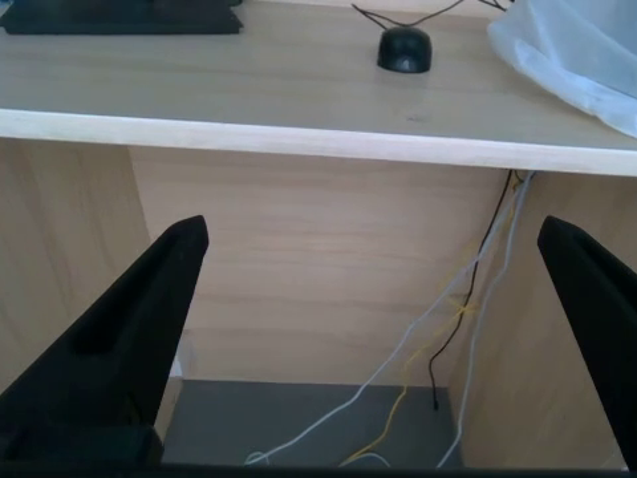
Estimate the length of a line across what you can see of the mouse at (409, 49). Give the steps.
True size ≈ 5.0 cm
Endpoints: (378, 49), (431, 49)
Apparent size = 431 - 378 = 53 px
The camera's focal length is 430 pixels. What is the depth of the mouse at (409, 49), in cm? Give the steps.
Depth = focal length * true size / apparent size = 430 * 5.0 / 53 = 40.6 cm
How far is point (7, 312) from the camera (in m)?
0.522
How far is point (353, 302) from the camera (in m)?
1.040
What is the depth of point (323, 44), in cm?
46.1
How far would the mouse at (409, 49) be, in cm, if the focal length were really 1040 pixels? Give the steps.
Depth = focal length * true size / apparent size = 1040 * 5.0 / 53 = 98.1 cm
